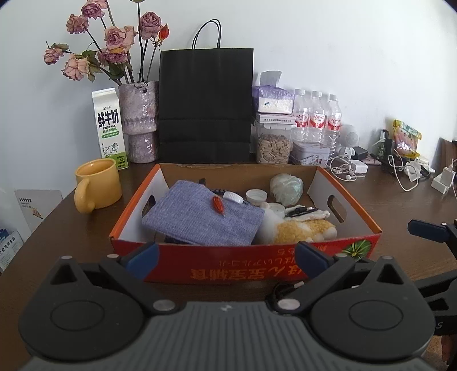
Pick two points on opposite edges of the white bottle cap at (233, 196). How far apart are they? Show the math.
Real size ≈ 2.9 cm
Edges: (224, 194), (243, 200)
Size in the image = √((243 - 224)² + (200 - 194)²) = 20 px
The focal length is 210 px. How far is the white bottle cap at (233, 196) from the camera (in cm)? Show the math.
Depth = focal length × real size / size in the image = 210 × 2.9 / 20 = 30.4 cm
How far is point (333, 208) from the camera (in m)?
0.353
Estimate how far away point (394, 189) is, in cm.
49.2
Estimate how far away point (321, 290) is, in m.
0.065
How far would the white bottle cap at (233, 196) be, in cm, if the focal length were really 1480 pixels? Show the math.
Depth = focal length × real size / size in the image = 1480 × 2.9 / 20 = 214.6 cm
